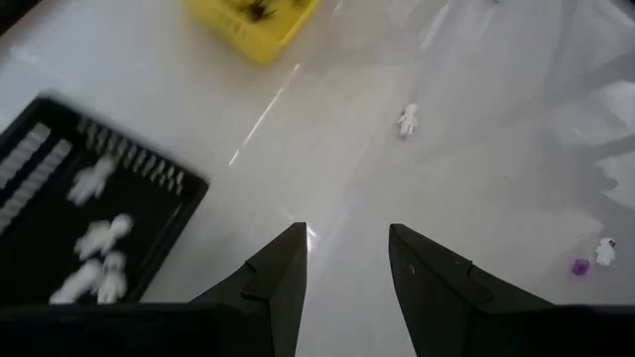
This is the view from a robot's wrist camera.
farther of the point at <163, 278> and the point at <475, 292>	The point at <163, 278>
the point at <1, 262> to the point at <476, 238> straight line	38.9 centimetres
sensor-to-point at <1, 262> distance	20.6 centimetres
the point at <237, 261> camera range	25.7 centimetres
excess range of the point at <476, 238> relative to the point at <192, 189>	11.3 centimetres
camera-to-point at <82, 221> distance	22.4 centimetres
